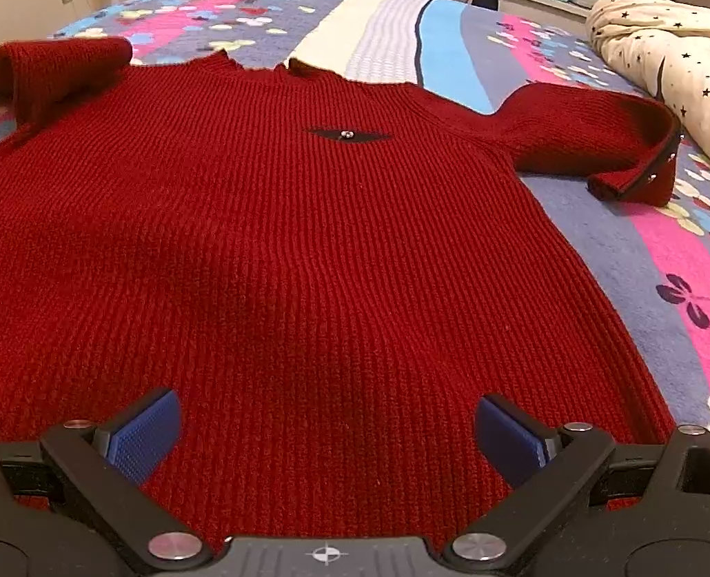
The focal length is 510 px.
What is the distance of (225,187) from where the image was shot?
1.240 feet

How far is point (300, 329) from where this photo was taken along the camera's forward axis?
25.6 cm

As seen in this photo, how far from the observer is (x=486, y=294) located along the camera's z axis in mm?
324

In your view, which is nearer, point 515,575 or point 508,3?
point 515,575

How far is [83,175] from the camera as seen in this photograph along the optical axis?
35.5 cm

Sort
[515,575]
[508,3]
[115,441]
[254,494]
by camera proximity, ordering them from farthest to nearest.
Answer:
[508,3] → [254,494] → [115,441] → [515,575]

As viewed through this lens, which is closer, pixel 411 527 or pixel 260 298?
pixel 411 527

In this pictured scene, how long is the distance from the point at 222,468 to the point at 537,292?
0.231 m

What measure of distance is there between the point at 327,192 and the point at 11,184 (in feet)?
0.831

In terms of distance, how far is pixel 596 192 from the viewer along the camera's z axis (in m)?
0.499

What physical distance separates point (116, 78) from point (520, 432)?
1.888ft

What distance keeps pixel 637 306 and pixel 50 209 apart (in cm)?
44.1

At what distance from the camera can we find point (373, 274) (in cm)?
32.3

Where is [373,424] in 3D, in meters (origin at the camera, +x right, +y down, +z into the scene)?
(0.009, 0.062, 0.230)

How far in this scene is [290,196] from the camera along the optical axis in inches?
15.10

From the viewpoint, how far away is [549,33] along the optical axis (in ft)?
4.450

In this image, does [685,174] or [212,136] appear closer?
[212,136]

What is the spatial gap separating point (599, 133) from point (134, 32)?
73.9 cm

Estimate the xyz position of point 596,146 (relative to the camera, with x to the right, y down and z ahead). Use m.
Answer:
(0.266, -0.153, 0.508)

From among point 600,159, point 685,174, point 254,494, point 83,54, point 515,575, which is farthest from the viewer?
point 685,174

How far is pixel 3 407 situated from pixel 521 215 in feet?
1.251

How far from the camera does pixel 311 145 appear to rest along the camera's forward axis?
45.3cm

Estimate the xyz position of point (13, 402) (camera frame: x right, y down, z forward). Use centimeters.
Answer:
(-15.9, 5.5, 20.0)
